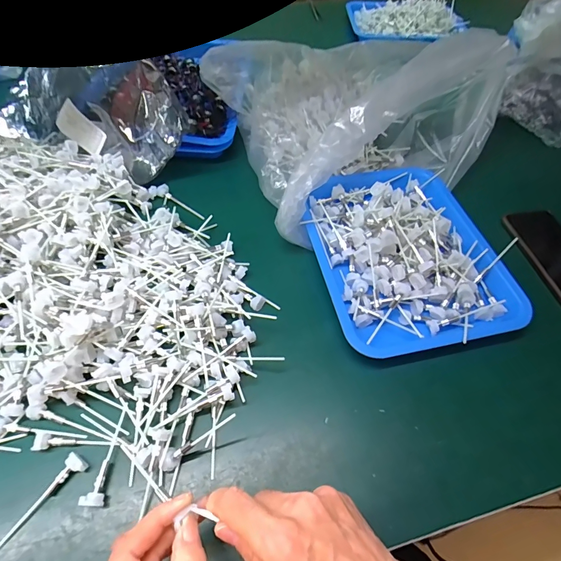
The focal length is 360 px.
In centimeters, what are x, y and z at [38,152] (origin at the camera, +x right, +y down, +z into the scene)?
(-37.0, -19.6, 55.2)

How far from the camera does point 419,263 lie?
0.426m

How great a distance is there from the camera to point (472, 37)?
476 mm

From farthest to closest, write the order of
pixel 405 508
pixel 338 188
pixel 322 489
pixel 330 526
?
pixel 338 188 > pixel 405 508 > pixel 322 489 > pixel 330 526

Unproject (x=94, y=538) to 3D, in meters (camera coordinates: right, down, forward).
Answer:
(-0.154, 0.214, 0.299)

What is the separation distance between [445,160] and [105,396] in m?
0.559

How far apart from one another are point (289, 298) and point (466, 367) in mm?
215

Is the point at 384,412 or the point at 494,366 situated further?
the point at 494,366

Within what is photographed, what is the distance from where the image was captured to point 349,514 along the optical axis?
0.224 meters

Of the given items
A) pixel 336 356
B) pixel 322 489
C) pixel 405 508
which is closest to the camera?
pixel 322 489

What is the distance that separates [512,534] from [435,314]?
995 mm

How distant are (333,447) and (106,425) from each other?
0.717ft

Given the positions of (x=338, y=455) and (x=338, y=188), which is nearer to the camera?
(x=338, y=455)

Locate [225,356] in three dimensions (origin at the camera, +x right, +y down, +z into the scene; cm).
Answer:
(-5.8, 8.0, 37.9)

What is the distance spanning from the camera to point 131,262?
432 mm

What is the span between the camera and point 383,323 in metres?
0.406

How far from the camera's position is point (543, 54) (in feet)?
2.067

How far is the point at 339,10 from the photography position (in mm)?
972

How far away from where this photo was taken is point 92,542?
29.7 centimetres

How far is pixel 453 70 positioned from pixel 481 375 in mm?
402

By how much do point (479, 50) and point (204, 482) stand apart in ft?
2.033

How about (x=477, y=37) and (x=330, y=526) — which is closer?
(x=330, y=526)

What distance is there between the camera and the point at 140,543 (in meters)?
0.213
